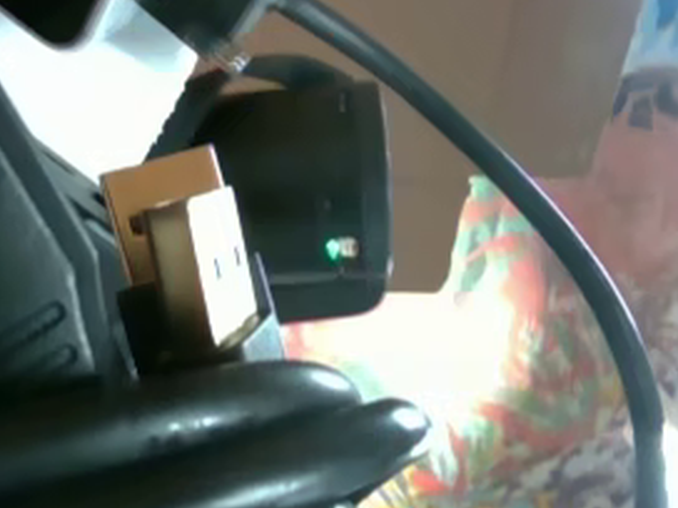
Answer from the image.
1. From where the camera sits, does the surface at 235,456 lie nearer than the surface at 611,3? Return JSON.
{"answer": true}
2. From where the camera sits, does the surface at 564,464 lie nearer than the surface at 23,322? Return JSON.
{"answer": false}
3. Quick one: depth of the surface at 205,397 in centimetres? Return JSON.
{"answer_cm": 7.8}
